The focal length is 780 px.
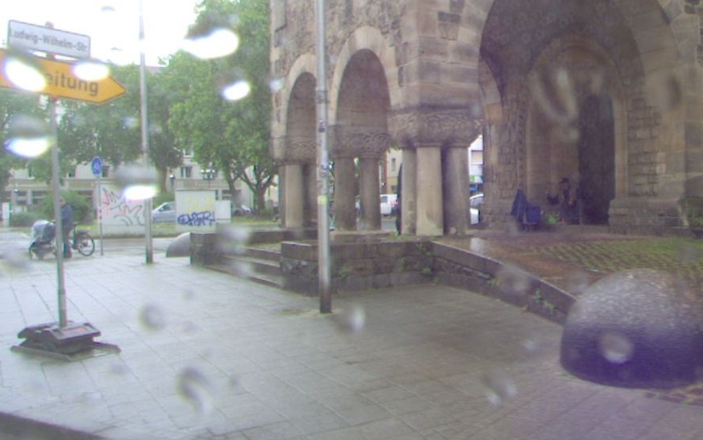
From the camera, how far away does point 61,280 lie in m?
14.8

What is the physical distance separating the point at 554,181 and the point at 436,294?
8635 mm

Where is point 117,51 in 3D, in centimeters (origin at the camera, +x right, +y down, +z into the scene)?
(-228, -164, 846)

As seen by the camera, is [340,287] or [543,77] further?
[543,77]

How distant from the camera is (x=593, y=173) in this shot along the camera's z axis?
1719 centimetres

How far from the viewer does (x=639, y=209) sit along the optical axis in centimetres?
1436

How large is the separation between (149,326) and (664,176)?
9452 mm

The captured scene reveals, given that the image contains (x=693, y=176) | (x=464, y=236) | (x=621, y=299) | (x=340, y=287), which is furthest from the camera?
(x=693, y=176)

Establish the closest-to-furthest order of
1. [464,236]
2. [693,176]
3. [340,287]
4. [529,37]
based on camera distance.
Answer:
[340,287]
[464,236]
[693,176]
[529,37]

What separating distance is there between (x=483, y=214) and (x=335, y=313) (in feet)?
36.7

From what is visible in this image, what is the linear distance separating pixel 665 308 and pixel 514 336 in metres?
2.04

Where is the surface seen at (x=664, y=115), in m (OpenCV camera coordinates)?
(5.80, -1.88, 13.82)

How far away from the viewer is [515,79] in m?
18.3

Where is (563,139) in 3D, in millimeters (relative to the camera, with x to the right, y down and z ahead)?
(4922, -1811, 17663)

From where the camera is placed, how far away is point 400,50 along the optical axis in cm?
1180

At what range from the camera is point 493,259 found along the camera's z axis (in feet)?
31.4

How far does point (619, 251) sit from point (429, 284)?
297 cm

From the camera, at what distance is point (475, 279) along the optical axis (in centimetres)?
1005

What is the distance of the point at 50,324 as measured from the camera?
9820 millimetres

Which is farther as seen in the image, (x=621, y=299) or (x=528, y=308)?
(x=528, y=308)

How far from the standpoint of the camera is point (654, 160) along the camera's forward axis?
1406 centimetres

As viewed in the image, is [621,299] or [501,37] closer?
[621,299]

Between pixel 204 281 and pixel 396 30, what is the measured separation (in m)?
4.90
